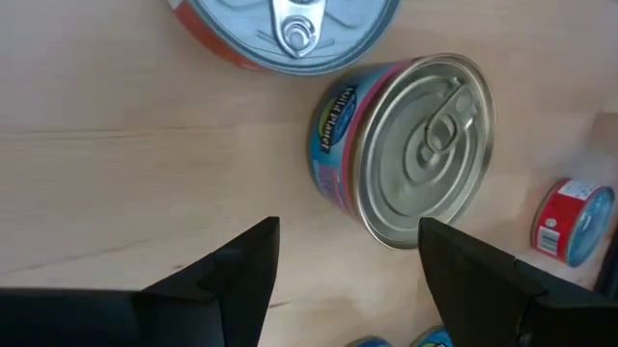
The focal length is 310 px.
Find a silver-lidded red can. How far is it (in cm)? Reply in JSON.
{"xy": [291, 30], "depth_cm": 9.8}
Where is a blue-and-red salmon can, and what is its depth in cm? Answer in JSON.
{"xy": [406, 145], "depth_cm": 11.8}
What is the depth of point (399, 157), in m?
0.118
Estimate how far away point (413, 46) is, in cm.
16.1
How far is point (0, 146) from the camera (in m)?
0.093
